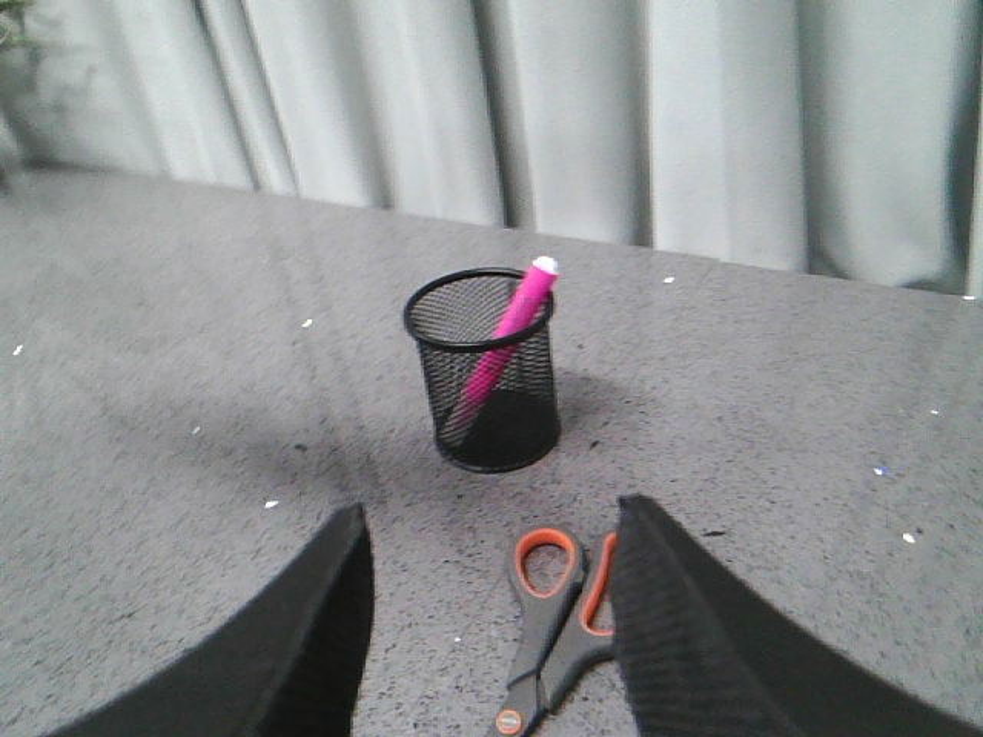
What do the fingertips have to move, sideways, up/down and forward/back, to reach the scissors @ [561, 644]? Give it in cm. Roughly is fine.
Right 3 cm / down 18 cm / forward 18 cm
